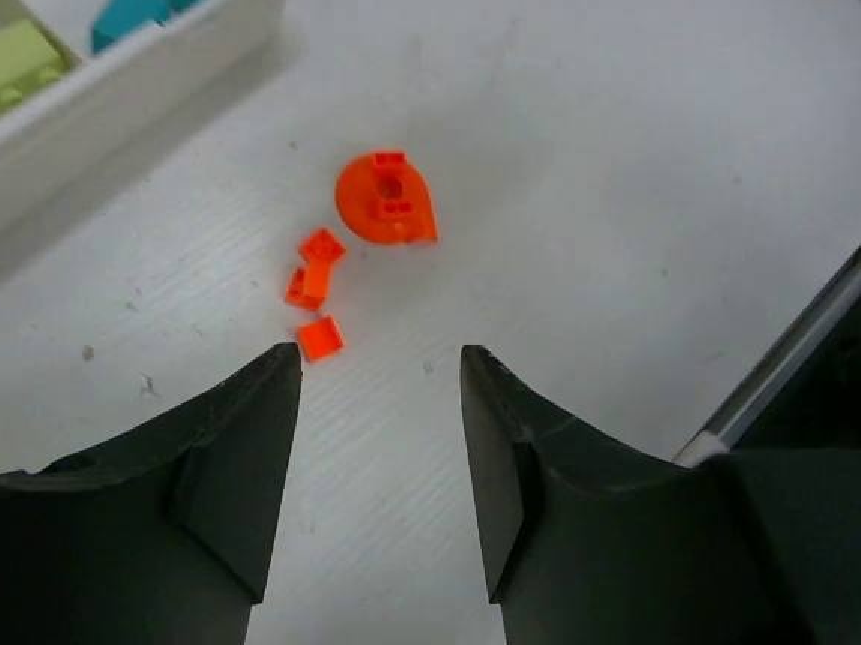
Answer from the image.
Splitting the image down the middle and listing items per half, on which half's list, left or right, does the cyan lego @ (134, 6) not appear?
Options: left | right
right
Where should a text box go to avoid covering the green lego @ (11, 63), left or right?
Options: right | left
right
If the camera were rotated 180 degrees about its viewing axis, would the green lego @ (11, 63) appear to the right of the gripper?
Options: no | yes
yes
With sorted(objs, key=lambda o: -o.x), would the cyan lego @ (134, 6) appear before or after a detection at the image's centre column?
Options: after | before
after
